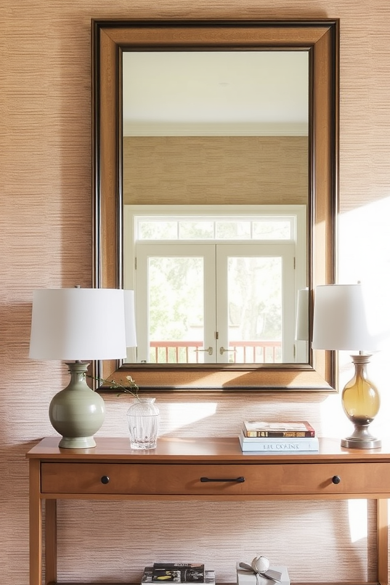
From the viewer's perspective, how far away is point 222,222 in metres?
3.10

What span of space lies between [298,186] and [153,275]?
2.41 ft

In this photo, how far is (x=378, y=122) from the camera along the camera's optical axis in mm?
3169

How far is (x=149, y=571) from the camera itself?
116 inches

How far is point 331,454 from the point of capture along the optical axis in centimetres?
267

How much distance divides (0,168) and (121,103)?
597mm

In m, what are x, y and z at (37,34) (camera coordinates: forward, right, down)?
(3.19, -0.69, -1.13)

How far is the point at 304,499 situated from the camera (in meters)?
2.68

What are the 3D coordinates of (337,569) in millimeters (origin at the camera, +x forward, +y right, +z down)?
(3096, 629, 1226)

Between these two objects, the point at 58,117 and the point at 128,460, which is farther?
the point at 58,117

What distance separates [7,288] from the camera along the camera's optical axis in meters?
3.15

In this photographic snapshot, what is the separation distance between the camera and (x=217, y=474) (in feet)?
8.79

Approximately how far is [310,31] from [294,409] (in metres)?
1.64

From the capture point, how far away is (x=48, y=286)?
315 centimetres

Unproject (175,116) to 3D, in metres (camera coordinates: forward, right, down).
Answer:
(3.15, -0.08, -0.76)

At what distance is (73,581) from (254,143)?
2.07 meters

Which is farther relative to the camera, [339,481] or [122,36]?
[122,36]

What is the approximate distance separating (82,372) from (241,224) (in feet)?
3.04

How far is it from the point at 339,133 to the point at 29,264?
1471 millimetres

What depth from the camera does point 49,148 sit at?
3173 millimetres
